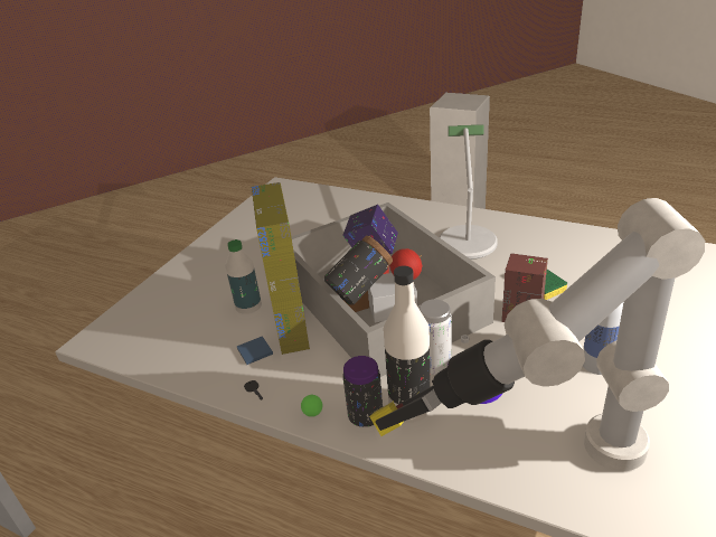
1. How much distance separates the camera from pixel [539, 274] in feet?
3.9 ft.
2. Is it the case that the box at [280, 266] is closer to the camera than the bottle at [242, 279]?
Yep.
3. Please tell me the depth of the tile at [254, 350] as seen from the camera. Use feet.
4.2 ft.
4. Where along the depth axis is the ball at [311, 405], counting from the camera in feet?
3.6 ft.
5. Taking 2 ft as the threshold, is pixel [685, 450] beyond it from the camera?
Yep.
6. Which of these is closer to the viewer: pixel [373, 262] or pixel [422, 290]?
Pixel [373, 262].
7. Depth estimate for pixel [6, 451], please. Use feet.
6.7 ft.
